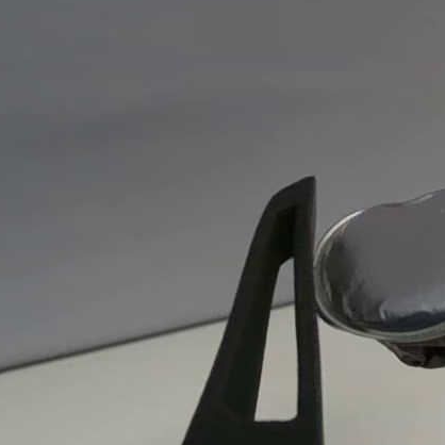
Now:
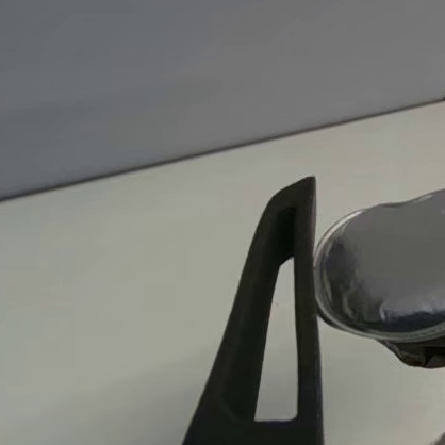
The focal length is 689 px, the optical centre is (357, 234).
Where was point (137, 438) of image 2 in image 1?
out of view
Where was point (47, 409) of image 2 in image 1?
[329, 434]
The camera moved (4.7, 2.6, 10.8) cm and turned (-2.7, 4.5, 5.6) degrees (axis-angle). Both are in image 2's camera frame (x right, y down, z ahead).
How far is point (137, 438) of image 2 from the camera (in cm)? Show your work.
In image 1: out of view, so can't triangulate
Estimated depth: about 16.3 cm
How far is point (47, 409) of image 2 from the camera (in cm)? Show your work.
In image 1: (329, 434)
Lens distortion: small
With the camera's turn undone = (329, 434) rotated by (2.7, -4.5, -5.6) degrees = (293, 405)
Disparity in x = 293 - 47 = 246 px
Pixels from centre = 293 - 357 = -64 px
Depth = (focal length * move right - pixels from centre * move ahead) / disparity = (689 * 4.7 - (-64) * 10.8) / 246 = (3238.3 - (-691.2)) / 246 = 3929.5 / 246 = 16.0 cm
